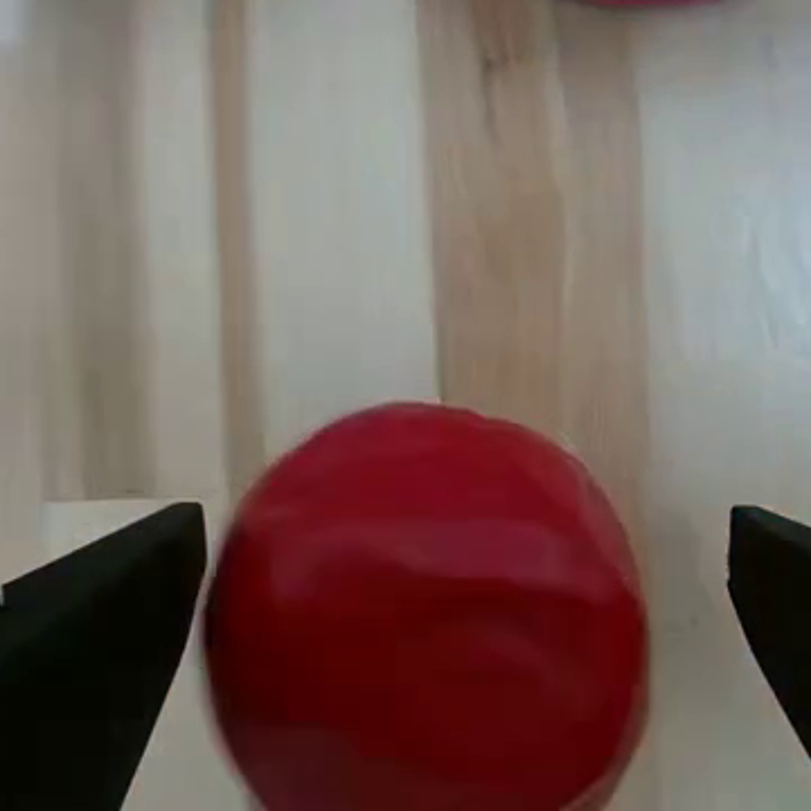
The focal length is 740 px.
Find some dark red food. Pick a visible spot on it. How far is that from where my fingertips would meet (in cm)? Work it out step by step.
Where the fingertips would meet: at (469, 533), depth ≈ 10.9 cm
Dark red food: at (429, 611), depth ≈ 8.2 cm
Ahead = object depth - fingertip depth = 8.2 - 10.9 = -2.7 cm
Right of the fingertips ≈ -0.7 cm
Down from the fingertips ≈ 0.4 cm
Straight-line distance = sqrt(ahead^2 + right^2 + down^2) = sqrt((-2.7)^2 + (-0.7)^2 + 0.4^2) = 2.8 cm
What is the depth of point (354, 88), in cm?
14.3
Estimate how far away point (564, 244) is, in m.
0.134
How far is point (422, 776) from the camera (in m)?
0.081
